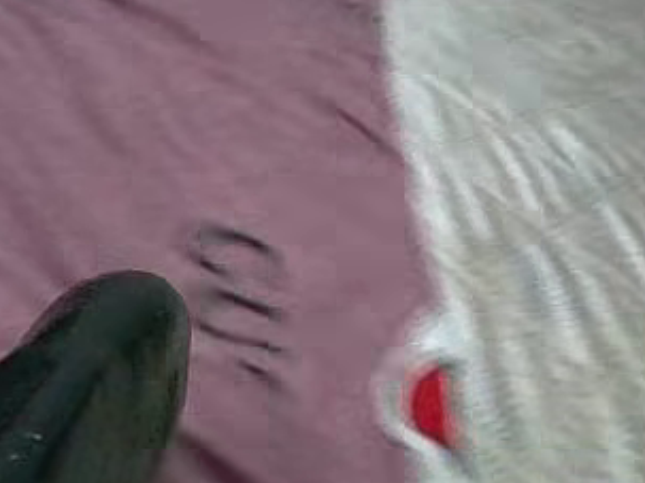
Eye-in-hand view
1. I want to know how far the point at (420, 62) is from the camera.
roughly 73.1 centimetres
2. Check if the point at (405, 94) is closer to camera than the point at (482, 375). True or false?
false
3. What's the distance to the point at (154, 426) from the camera position?
roughly 9.3 centimetres
